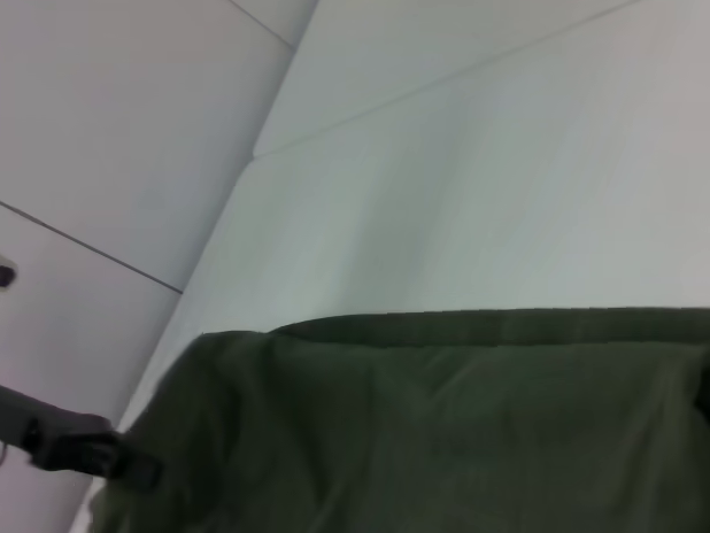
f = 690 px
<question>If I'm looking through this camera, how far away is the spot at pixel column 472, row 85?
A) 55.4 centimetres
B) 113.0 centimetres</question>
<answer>A)</answer>
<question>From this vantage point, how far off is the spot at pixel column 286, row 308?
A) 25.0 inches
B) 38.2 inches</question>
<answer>A)</answer>
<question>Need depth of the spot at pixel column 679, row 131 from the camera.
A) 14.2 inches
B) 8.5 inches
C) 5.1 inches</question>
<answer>A)</answer>
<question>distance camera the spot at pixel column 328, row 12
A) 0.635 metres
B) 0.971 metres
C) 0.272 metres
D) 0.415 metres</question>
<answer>B)</answer>
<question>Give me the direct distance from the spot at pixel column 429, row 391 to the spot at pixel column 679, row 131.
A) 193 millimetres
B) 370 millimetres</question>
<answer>A)</answer>
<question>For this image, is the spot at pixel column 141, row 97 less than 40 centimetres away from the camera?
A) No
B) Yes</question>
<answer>A)</answer>
